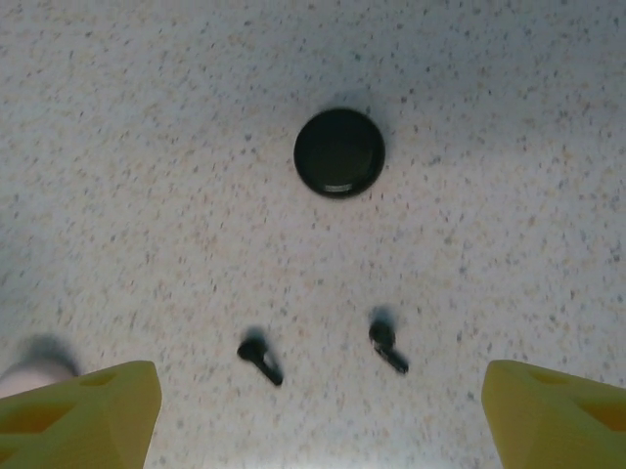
check: width of the round black disc at (339, 146) < 8 centimeters? Return a boolean.
true
Along the viewing direction, how far away is the round black disc at (339, 146) in cm?
The round black disc at (339, 146) appears at a camera distance of 20.0 centimeters.
